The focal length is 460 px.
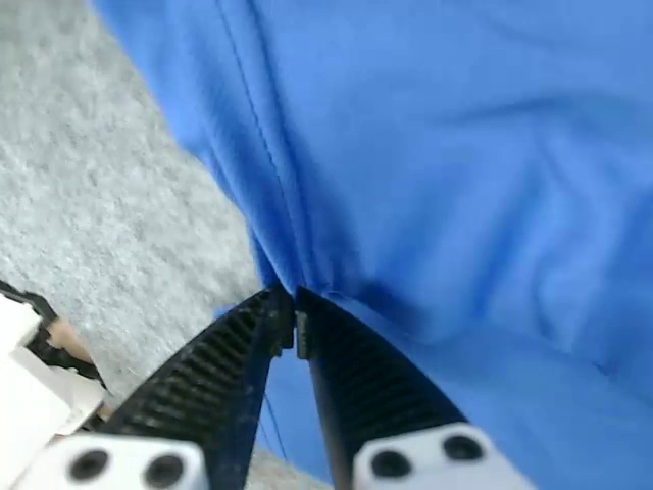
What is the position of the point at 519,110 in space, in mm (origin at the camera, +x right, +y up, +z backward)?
(41, 27, -96)

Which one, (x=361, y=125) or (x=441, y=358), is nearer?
(x=361, y=125)

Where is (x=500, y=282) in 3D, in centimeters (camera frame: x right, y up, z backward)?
(4.5, -1.1, -11.7)

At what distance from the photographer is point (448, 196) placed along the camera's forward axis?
0.111 m

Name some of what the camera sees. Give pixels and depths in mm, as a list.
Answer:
- blue shirt (459, 152): 105 mm

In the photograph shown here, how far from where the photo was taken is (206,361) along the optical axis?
10.2cm

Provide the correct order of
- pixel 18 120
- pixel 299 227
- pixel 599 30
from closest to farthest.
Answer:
pixel 599 30, pixel 299 227, pixel 18 120

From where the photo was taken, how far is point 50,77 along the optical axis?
13.8 centimetres

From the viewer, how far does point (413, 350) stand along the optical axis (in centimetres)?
13.8

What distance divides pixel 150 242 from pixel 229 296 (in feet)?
0.113

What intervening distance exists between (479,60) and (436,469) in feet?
0.249

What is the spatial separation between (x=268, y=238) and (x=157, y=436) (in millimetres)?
60

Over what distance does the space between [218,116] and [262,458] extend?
7.66 inches

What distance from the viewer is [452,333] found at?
0.429 feet

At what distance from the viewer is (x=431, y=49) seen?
0.309ft

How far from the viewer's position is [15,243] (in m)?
0.199

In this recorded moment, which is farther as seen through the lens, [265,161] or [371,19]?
[265,161]

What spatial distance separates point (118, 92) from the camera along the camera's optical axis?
5.26 inches
